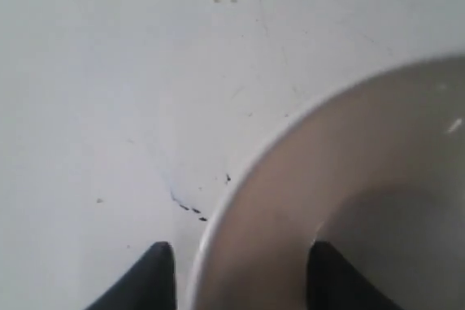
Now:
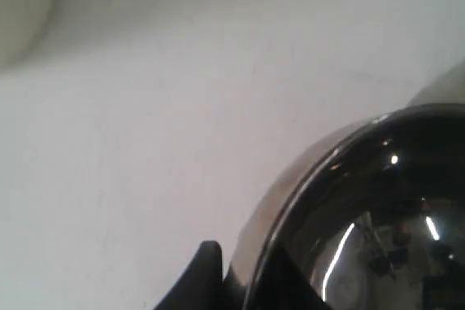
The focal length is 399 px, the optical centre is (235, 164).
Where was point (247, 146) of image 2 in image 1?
out of view
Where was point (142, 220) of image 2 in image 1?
out of view
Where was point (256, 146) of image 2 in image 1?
out of view
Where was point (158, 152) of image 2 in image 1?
out of view
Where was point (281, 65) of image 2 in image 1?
out of view
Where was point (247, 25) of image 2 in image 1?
out of view
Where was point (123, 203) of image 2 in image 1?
out of view
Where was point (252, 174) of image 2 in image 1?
out of view
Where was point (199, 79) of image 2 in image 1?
out of view
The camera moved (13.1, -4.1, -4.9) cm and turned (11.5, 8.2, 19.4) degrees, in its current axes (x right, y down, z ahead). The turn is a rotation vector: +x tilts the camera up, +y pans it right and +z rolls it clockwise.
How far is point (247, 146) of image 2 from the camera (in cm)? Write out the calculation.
Match in image 1: out of view, so can't triangulate
Depth by eye: about 21.0 cm
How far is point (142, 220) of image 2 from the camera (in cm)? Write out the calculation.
Match in image 1: out of view, so can't triangulate
Depth by eye: about 20.0 cm
